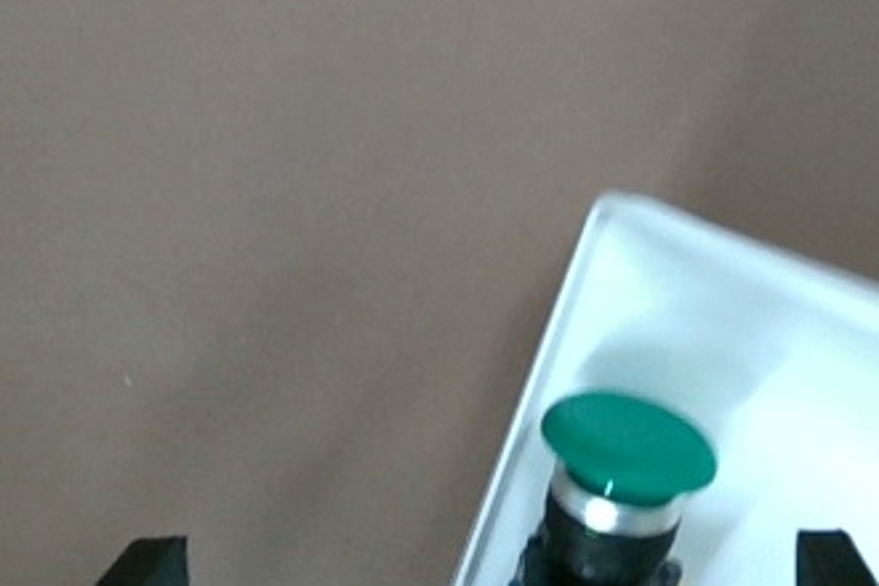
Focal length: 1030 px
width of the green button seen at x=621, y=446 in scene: 0.04 m
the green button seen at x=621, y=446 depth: 0.22 m
